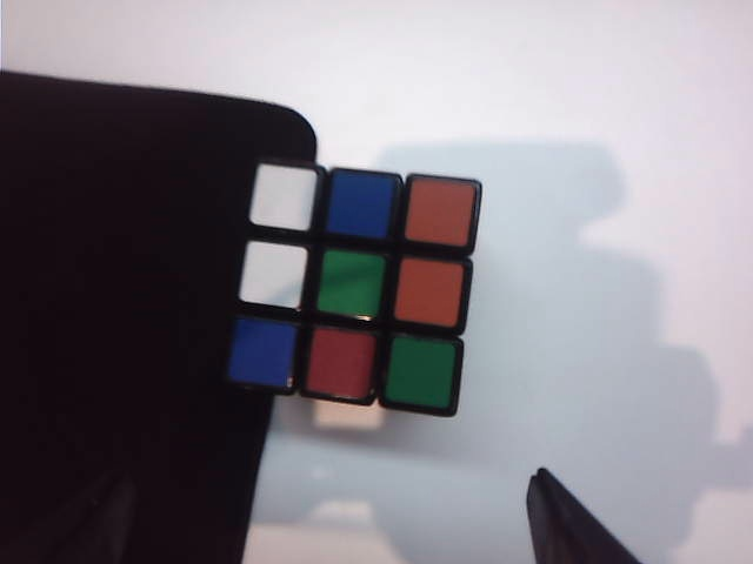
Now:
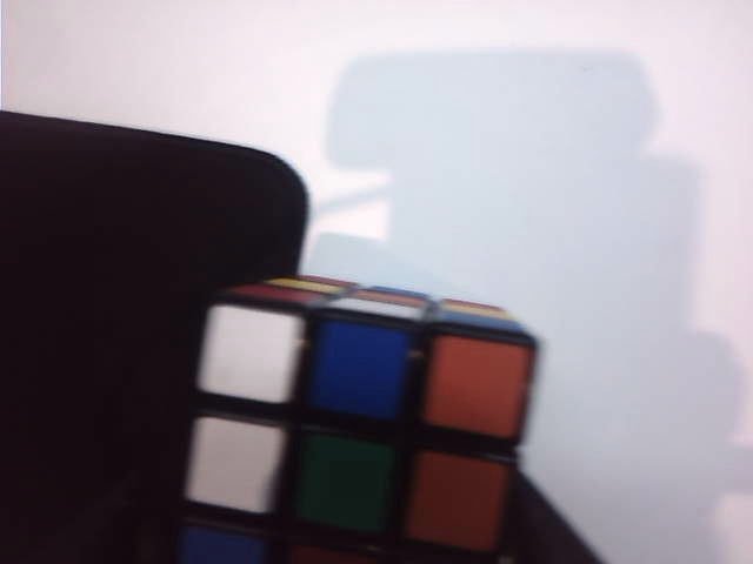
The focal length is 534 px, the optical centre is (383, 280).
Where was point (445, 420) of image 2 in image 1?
[419, 236]
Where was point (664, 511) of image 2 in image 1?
[604, 379]
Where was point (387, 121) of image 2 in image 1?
[381, 82]
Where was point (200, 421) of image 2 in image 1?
[250, 244]
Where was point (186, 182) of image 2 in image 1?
[228, 130]
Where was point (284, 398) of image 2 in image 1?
[307, 227]
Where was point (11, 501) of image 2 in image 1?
[73, 389]
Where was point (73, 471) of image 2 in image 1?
[128, 361]
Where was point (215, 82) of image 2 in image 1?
[252, 57]
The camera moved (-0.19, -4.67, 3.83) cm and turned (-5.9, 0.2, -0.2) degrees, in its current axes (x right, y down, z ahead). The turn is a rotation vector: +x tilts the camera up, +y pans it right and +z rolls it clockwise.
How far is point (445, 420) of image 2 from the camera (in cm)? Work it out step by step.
In image 1: (419, 236)
Lens distortion: small
With the camera's turn undone = (419, 236) rotated by (5.9, -0.2, 0.2) degrees = (418, 180)
Disparity in y = 180 - 420 = -240 px
Pixels from centre = 180 - 280 = -100 px
Depth = (focal length × move down - pixels from centre × move ahead) / disparity = (534 × (-4.67) - (-100) × 3.83) / (-240) = (-2493.78 - (-383)) / (-240) = -2110.78 / (-240) = 8.8 cm
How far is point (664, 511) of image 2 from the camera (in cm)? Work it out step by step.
In image 1: (604, 379)
Lens distortion: small
With the camera's turn undone = (604, 379) rotated by (5.9, -0.2, 0.2) degrees = (599, 324)
Disparity in y = 324 - 511 = -187 px
Pixels from centre = 324 - 280 = 44 px
Depth = (focal length × move down - pixels from centre × move ahead) / disparity = (534 × (-4.67) - 44 × 3.83) / (-187) = (-2493.78 - 168.52) / (-187) = -2662.3 / (-187) = 14.2 cm
